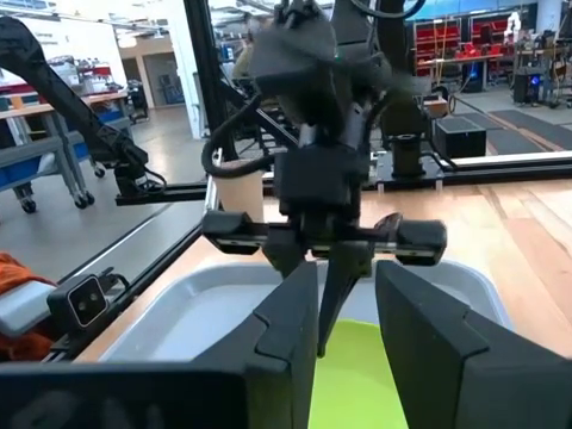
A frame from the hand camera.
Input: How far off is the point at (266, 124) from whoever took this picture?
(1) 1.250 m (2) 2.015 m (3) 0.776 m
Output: 3
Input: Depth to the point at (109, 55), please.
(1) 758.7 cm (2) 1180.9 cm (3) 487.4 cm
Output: 3
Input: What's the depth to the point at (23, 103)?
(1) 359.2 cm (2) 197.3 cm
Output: 1
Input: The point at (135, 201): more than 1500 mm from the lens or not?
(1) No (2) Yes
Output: 1
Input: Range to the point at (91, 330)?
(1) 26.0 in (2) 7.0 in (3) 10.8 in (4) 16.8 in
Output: 4
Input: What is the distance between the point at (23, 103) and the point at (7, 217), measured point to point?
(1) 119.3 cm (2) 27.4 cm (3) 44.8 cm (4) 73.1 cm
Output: 1
